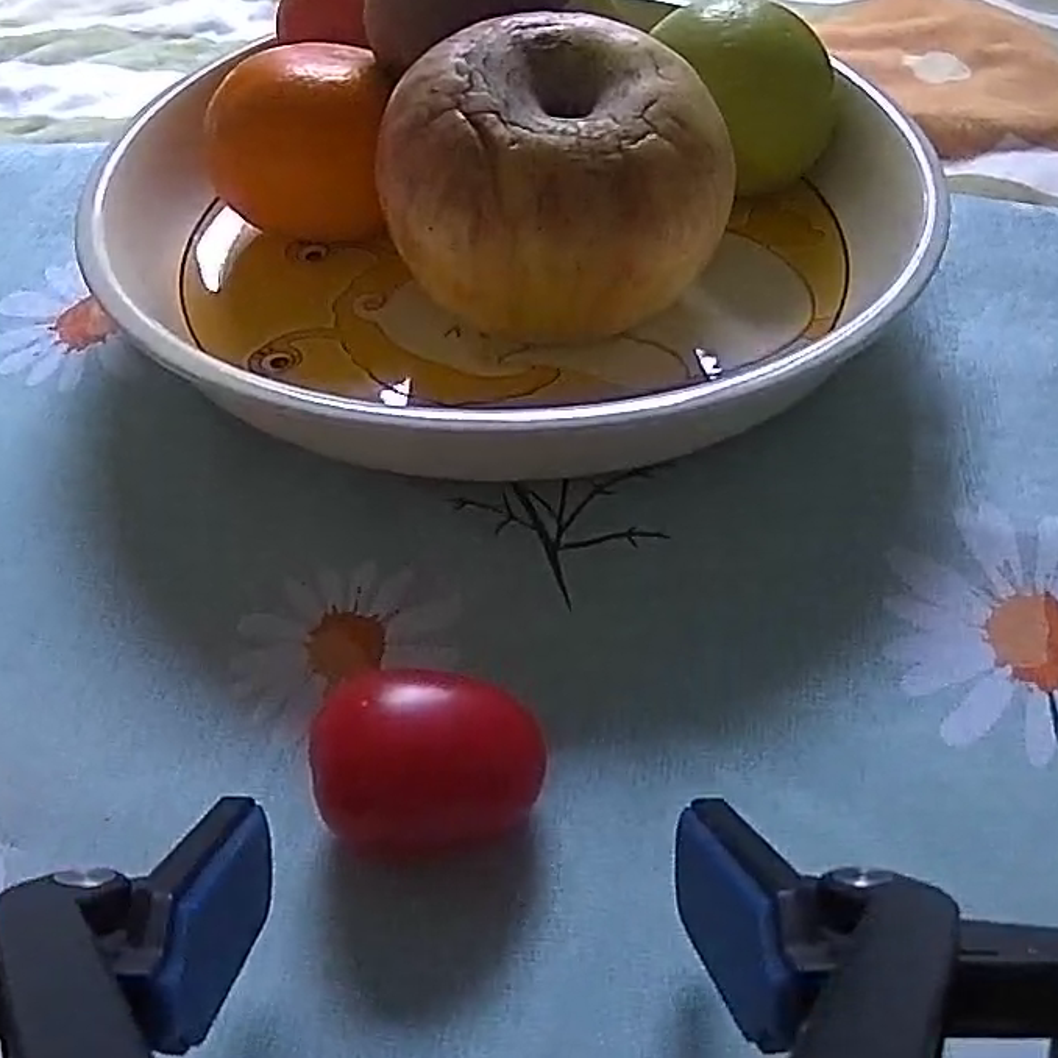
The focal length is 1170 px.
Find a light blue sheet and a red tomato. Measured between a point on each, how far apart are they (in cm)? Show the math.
Light blue sheet: pixel (47, 556), depth: about 22.5 cm
Red tomato: pixel (420, 760), depth: about 16.5 cm
Gap in the image plane: about 8.3 cm
Depth gap = 22.5 - 16.5 = 6.0 cm
Total distance = sqrt(gap in the image plane^2 + depth gap^2) = sqrt(8.3^2 + 6.0^2) = 10.2 cm
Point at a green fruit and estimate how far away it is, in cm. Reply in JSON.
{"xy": [759, 56], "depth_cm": 25.4}
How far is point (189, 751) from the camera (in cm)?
19.4
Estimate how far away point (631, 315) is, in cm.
22.0
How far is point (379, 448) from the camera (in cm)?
20.4
